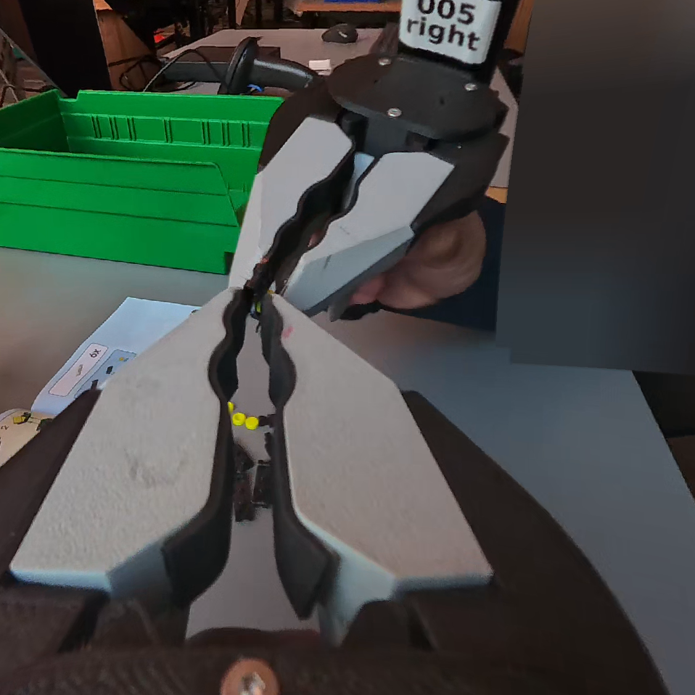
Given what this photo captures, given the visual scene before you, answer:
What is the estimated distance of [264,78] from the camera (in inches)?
30.12

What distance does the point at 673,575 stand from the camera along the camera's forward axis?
0.254 meters

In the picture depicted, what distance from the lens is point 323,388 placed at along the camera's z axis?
97mm

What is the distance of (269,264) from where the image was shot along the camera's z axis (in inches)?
6.33

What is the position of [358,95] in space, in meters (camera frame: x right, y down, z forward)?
(0.002, -0.106, 0.212)

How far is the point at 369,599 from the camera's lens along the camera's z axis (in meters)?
0.067

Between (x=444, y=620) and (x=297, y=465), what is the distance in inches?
1.15

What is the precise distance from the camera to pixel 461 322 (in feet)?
1.286

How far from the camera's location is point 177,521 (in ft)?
0.222

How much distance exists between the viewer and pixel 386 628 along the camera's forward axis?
0.060 m

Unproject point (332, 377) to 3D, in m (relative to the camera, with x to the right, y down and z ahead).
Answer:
(-0.004, 0.006, 0.100)

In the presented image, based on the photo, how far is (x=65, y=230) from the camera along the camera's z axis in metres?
0.409

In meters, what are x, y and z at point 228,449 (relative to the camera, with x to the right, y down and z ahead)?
(-0.021, 0.017, 0.082)
